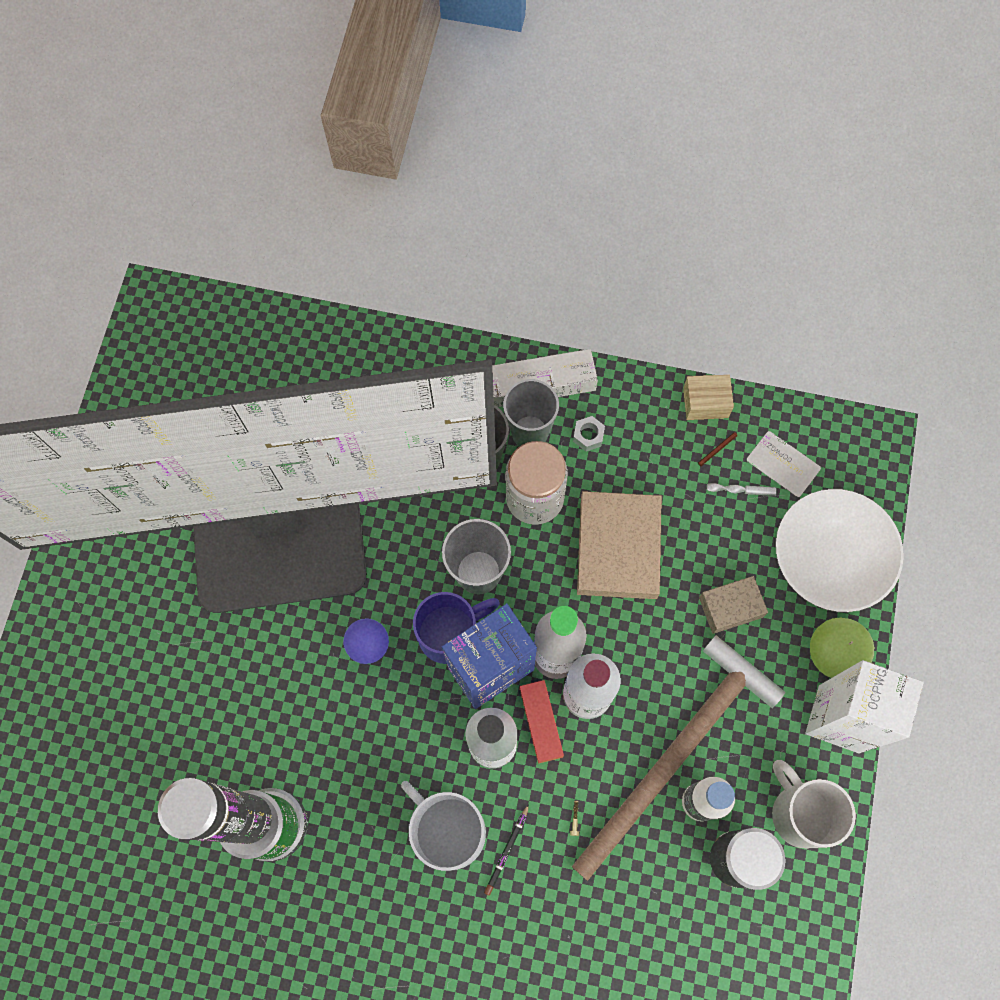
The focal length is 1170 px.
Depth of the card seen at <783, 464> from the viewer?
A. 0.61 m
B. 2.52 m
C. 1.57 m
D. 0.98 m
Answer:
C
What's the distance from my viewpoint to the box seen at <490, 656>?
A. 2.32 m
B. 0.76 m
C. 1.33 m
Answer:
C
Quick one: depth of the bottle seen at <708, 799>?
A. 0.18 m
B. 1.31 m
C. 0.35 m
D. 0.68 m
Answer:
B
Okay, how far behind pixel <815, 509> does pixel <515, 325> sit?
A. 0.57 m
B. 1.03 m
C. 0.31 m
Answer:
B
